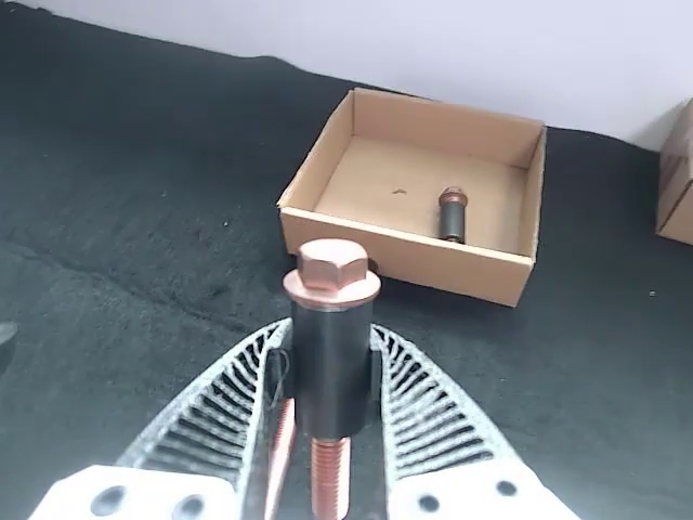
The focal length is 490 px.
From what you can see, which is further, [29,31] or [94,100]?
[29,31]

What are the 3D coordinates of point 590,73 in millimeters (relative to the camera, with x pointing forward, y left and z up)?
(403, -202, 146)

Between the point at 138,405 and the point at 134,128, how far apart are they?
0.915 ft

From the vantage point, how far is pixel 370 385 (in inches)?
4.73

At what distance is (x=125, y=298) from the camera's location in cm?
31.8

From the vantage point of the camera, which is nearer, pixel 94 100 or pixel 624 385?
pixel 624 385

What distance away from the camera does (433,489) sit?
75 millimetres

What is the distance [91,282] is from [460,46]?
1.152ft

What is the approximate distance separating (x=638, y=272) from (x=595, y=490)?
6.15 inches

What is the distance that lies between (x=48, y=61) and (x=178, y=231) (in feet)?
1.114

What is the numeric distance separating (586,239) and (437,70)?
0.680ft

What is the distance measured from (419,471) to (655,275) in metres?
0.311

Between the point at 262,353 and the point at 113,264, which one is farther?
the point at 113,264

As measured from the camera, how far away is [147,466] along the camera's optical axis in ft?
0.263

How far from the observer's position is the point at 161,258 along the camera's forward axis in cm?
34.1

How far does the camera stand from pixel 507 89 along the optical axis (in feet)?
1.441

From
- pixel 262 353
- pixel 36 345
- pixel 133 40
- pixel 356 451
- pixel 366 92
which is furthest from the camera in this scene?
pixel 133 40

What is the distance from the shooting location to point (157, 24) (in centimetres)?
55.6

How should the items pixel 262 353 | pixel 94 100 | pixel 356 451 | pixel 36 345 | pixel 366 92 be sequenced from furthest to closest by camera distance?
1. pixel 94 100
2. pixel 366 92
3. pixel 36 345
4. pixel 356 451
5. pixel 262 353

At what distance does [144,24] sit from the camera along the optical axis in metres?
0.564

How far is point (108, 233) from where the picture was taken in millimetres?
360

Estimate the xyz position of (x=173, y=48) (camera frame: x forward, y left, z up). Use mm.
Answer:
(561, 192, 232)

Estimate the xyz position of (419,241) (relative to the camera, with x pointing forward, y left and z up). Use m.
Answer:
(0.288, -0.045, 0.007)
